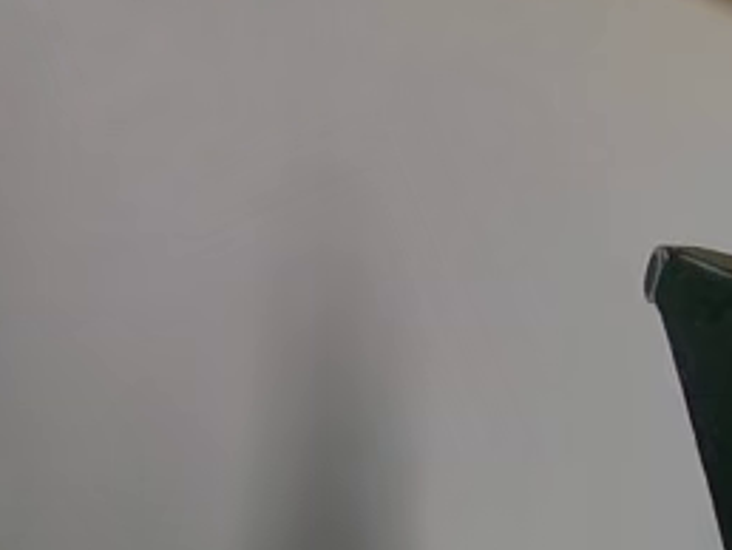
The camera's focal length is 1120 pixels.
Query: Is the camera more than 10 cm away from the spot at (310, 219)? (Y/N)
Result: Y
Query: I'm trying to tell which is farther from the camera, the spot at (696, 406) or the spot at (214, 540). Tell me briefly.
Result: The spot at (214, 540) sits farther back.
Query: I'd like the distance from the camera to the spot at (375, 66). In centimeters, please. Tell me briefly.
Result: Its depth is about 19.8 cm.
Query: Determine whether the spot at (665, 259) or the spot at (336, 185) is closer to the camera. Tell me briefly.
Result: The spot at (665, 259) is closest.
